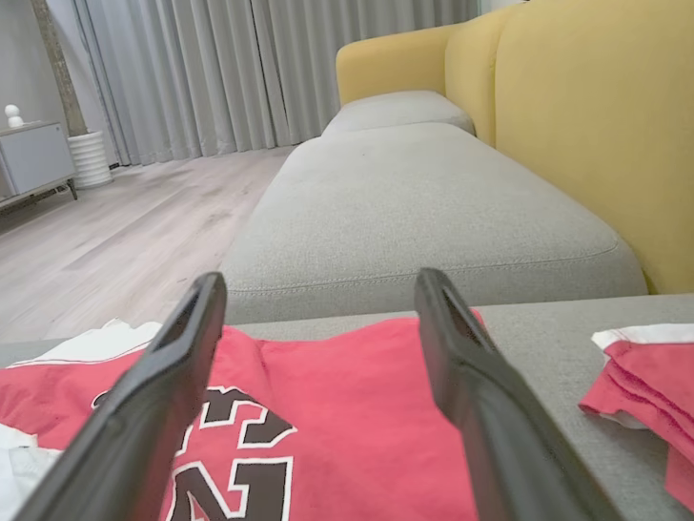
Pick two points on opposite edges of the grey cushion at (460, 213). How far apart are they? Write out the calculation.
Physical size ≈ 50.3 cm
Opposite edges: (241, 230), (580, 205)
Size in pixels = √((580 − 241)² + (230 − 205)²) = 340 px
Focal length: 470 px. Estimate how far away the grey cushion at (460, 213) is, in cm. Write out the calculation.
Depth = focal length × physical size / size in pixels = 470 × 50.3 / 340 = 69.5 cm
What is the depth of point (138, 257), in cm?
177.5
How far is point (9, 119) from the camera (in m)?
2.701
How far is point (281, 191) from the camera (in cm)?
94.4
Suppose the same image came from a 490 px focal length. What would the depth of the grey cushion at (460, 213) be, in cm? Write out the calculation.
Depth = focal length × physical size / size in pixels = 490 × 50.3 / 340 = 72.5 cm
